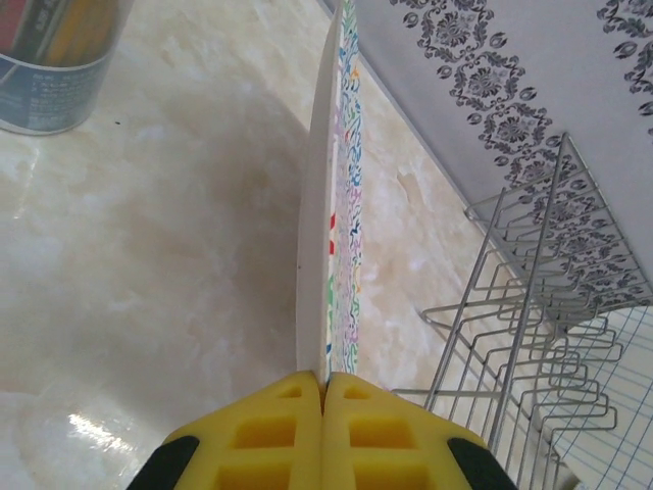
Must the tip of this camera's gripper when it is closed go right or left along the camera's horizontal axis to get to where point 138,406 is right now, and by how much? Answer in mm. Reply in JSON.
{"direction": "left", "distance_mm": 98}

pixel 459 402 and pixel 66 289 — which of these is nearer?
pixel 66 289

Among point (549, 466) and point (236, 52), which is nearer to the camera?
point (236, 52)

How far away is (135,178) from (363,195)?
0.629ft

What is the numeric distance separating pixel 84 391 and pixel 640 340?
572 millimetres

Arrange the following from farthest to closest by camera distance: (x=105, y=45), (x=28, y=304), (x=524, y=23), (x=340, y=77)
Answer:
(x=524, y=23) → (x=28, y=304) → (x=105, y=45) → (x=340, y=77)

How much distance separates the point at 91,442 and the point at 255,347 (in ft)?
0.335

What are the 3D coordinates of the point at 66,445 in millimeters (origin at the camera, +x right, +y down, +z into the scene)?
(-123, 96, 193)

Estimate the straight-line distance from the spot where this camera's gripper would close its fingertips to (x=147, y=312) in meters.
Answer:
0.163

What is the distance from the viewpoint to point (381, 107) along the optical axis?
1.289ft

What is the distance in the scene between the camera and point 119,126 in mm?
235

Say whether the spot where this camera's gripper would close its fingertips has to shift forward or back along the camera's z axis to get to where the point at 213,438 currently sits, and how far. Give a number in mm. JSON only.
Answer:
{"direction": "back", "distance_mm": 30}

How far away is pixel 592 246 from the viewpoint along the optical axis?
1.543 feet

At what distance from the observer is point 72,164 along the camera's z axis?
0.703ft

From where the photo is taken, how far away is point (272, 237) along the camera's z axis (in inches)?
11.27

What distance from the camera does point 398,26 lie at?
0.383 m

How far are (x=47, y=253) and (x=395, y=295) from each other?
0.263 meters

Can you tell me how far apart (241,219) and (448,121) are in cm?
27.9

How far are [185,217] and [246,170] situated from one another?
0.059 metres

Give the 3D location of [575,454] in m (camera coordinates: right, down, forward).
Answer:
(0.278, 0.224, 0.431)

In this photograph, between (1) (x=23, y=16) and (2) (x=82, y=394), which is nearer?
(1) (x=23, y=16)

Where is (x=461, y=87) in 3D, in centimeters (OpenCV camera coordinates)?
(14.3, -16.2, 40.1)

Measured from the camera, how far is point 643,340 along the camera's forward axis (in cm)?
47.2

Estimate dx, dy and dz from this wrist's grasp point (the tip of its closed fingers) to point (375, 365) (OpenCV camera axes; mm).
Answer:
(46, 63, 238)

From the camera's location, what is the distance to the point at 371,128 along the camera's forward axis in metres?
0.379

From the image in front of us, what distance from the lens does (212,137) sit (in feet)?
0.891

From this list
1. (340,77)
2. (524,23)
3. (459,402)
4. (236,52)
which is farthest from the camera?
(459,402)
